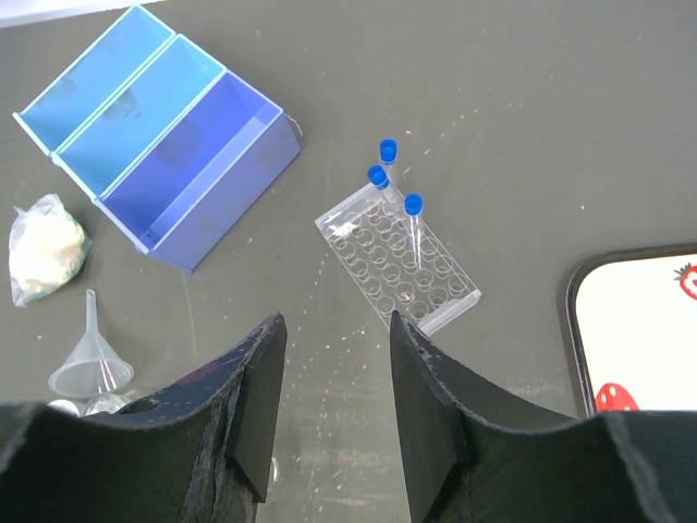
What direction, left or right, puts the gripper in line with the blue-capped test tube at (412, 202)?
right

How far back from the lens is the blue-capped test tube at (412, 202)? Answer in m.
0.30 metres

